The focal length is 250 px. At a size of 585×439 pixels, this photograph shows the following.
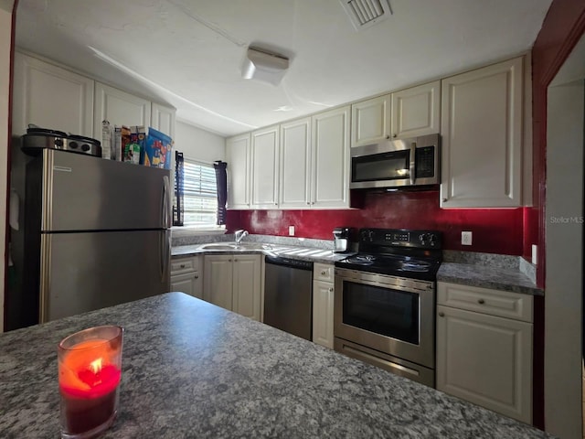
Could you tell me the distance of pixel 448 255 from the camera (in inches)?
86.9

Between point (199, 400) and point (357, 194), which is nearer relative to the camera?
point (199, 400)

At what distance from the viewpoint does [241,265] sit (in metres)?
2.74

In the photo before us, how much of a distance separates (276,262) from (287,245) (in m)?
0.71

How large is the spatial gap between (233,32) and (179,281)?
210 cm

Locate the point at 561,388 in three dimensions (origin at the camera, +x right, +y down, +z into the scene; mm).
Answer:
(1432, 897, 1326)

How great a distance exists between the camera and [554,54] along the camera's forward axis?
1.27m

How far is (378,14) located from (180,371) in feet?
6.16

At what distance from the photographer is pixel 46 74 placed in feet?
6.11

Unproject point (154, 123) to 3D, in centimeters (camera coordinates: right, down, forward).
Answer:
(-141, -98, 254)

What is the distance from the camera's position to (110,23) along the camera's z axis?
5.02 feet

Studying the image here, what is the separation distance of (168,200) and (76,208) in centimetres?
60

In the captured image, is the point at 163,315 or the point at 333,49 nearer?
the point at 163,315

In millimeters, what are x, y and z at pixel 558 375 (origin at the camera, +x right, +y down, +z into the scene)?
(1427, 834, 1335)

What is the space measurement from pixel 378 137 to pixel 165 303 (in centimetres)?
216

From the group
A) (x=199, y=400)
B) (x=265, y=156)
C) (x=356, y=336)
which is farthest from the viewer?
(x=265, y=156)

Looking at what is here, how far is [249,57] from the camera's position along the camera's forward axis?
1770mm

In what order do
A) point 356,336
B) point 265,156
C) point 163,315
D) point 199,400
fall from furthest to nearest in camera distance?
point 265,156
point 356,336
point 163,315
point 199,400

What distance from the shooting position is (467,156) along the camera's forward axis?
1.92 m

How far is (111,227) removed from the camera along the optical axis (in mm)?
1745

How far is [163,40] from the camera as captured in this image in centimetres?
167

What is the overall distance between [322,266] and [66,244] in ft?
6.11

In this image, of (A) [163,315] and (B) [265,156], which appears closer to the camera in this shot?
(A) [163,315]
